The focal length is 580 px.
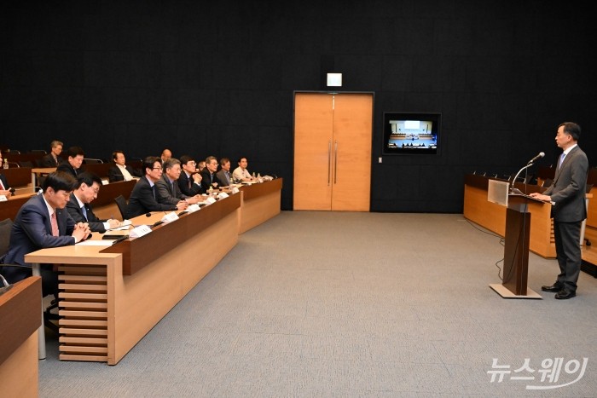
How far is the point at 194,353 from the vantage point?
3857mm

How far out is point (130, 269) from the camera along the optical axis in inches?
144

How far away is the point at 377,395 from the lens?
3.25 meters

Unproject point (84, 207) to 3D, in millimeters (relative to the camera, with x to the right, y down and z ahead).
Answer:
(-1801, 72, 4863)

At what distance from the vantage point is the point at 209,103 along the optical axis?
39.9 ft

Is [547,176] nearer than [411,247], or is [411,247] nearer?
[411,247]

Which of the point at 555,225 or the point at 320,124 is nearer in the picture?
the point at 555,225

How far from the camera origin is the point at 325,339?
4.16m

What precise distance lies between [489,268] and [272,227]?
159 inches

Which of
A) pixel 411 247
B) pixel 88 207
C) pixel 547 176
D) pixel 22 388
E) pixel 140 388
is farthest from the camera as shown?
pixel 547 176

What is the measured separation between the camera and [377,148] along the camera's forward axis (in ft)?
40.0

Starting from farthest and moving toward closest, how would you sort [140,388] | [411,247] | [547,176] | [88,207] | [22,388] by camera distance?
1. [547,176]
2. [411,247]
3. [88,207]
4. [140,388]
5. [22,388]

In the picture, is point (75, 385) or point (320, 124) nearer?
point (75, 385)

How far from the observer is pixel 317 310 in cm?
489

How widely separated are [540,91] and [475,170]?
82.8 inches

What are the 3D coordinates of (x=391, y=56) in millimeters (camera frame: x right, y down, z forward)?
(1948, -2971, 12086)

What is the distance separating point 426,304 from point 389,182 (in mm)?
7219

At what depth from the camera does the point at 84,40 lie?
12062 millimetres

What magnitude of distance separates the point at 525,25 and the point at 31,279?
11.8m

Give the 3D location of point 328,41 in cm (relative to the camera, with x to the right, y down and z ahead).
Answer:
(63, -329, 1209)

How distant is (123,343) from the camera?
3729 millimetres

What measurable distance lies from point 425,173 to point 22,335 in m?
10.5

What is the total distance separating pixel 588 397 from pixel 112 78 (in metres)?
11.1
